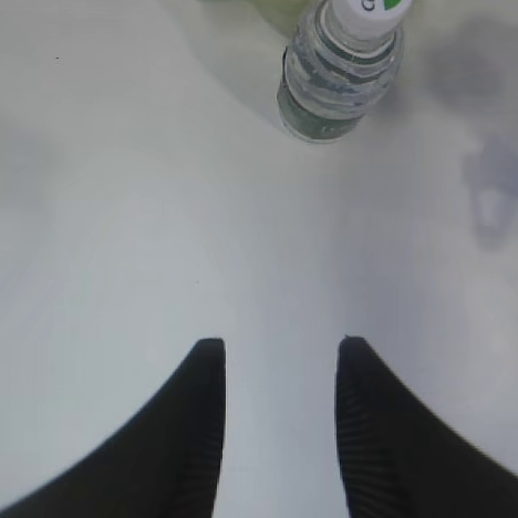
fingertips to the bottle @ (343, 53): 3 cm right, then 6 cm up, then 17 cm forward
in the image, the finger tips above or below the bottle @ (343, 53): below
